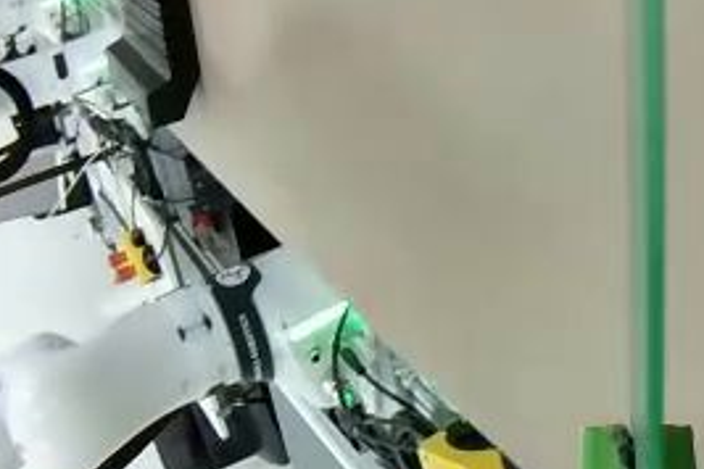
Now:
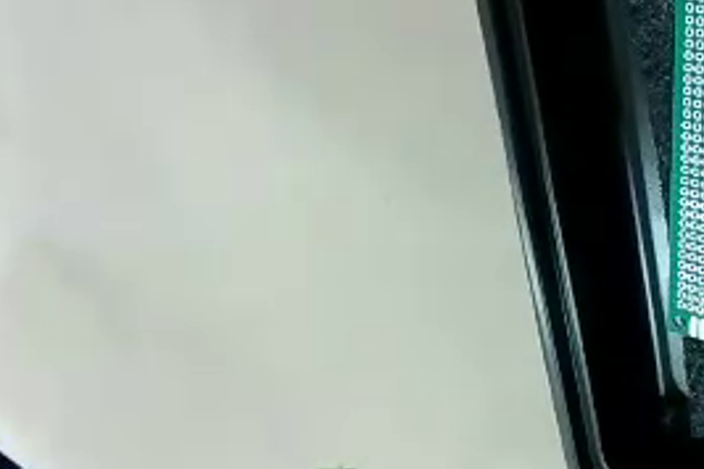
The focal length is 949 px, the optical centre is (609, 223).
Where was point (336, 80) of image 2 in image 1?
out of view
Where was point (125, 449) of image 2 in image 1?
[359, 215]
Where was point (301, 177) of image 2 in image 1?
out of view
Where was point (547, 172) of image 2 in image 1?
out of view
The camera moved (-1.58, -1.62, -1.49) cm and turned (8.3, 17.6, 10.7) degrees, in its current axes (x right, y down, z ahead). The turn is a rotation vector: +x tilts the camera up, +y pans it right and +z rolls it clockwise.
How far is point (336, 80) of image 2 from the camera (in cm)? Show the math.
Same point in image 1: out of view, so can't triangulate
Estimated depth ~ 27.0 cm
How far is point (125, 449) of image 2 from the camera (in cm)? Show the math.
Same point in image 1: (359, 215)
Lens distortion: too large to triangulate
Estimated depth ~ 45.0 cm
